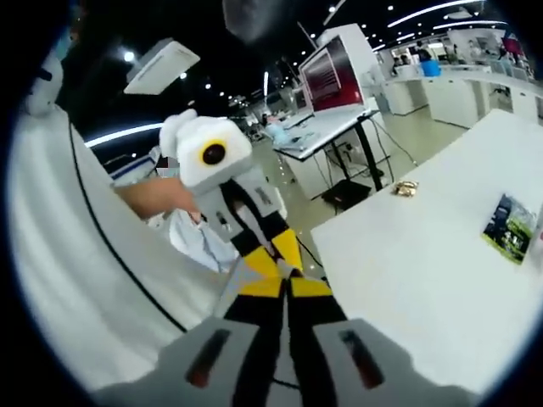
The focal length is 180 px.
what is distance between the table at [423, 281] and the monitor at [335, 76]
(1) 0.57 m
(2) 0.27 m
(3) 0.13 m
(1)
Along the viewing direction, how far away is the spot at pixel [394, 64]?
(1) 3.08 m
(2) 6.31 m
(1)
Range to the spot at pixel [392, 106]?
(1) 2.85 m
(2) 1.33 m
(1)
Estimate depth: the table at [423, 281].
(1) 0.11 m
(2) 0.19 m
(2)
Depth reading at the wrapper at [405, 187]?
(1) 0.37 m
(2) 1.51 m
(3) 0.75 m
(1)
